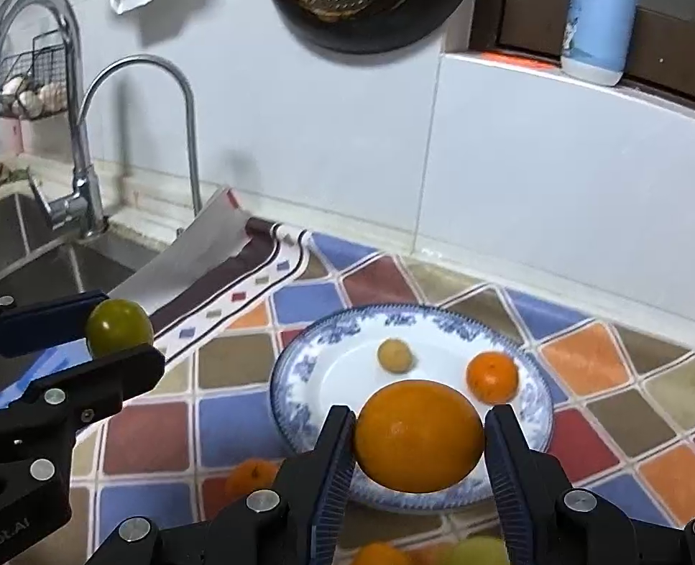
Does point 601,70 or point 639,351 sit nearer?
point 601,70

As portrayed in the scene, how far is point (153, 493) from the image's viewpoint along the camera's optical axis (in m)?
0.253

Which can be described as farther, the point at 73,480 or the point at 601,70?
the point at 601,70

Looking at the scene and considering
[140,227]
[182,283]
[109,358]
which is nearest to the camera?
[109,358]

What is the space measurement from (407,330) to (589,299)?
0.181 meters

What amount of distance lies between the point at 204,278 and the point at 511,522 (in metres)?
0.448

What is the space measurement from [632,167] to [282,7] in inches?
14.44

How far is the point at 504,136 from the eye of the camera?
0.363 meters

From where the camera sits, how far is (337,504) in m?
0.086

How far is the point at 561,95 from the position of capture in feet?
1.053

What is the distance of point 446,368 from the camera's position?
36.2 cm

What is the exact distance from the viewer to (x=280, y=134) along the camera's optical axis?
482 mm

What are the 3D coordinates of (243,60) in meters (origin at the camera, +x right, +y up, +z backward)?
(-0.130, 0.257, -0.462)

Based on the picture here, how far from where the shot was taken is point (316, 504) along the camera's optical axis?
75mm

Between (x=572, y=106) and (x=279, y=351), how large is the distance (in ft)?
1.084

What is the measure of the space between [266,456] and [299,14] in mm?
386

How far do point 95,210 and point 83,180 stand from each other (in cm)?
5.3

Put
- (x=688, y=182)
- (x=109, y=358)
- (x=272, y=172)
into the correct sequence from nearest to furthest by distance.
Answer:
(x=109, y=358) → (x=688, y=182) → (x=272, y=172)

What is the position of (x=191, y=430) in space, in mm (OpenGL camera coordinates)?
(-119, -107, -301)

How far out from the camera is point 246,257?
516 millimetres

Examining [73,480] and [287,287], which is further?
[287,287]

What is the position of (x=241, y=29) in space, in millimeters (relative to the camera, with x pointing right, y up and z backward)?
(-133, 290, -443)

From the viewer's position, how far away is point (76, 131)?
528 mm
